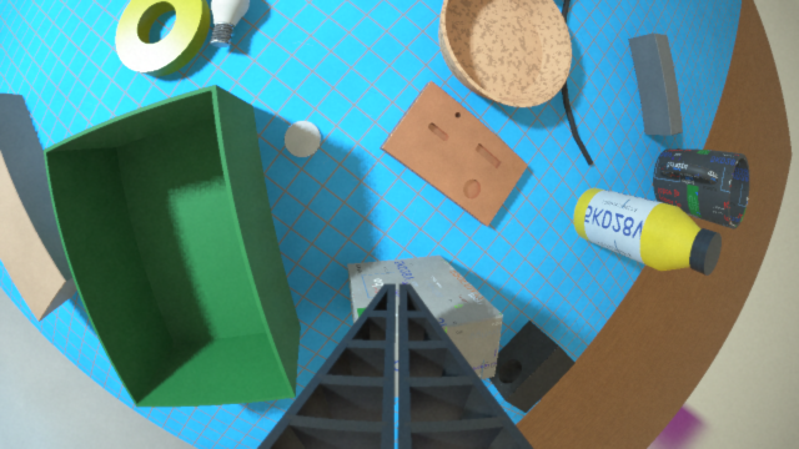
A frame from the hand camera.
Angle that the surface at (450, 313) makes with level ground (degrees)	90
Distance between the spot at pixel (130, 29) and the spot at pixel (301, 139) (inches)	6.0
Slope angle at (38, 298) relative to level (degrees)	0
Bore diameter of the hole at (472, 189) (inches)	0.6
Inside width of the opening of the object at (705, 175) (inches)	2.7
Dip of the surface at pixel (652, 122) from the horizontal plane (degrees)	90
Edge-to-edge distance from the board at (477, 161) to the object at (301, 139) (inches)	1.6
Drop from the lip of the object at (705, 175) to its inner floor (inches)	3.8
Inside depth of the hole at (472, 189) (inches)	0.2
